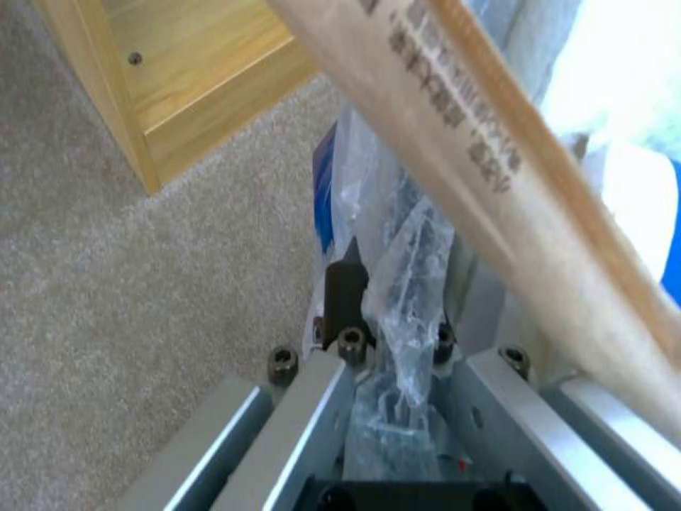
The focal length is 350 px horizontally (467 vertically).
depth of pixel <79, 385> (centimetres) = 36
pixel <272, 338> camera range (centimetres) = 42
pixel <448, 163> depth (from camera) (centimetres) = 7
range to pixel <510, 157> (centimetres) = 7
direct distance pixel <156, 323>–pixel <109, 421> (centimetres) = 9
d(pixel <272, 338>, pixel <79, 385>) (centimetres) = 20
